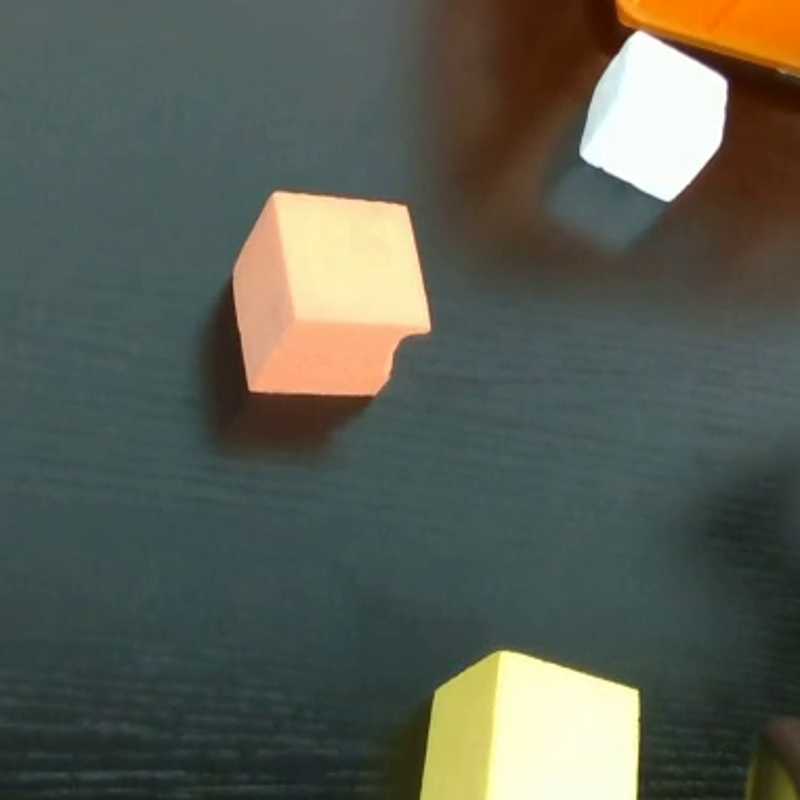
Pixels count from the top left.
Edge to edge, the white charger block near 660,101 spans 0.045m.
The camera sees the white charger block near 660,101 at a depth of 0.396m.
The yellow cube near 534,738 has a depth from the camera of 0.274m.
